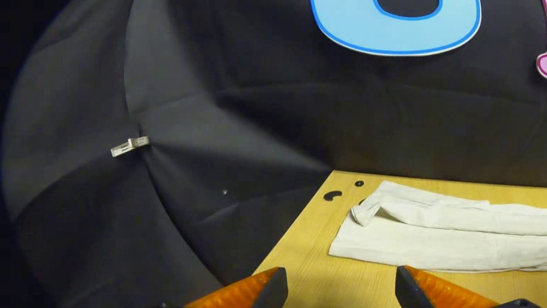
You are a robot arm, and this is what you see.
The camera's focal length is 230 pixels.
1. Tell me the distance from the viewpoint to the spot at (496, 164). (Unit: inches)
13.0
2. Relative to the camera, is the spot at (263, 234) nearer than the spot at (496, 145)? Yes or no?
no
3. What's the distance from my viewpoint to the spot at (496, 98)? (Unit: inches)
9.8
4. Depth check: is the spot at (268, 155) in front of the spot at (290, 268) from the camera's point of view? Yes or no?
no
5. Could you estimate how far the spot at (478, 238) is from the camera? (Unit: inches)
10.3
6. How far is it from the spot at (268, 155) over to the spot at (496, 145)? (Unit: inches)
22.2
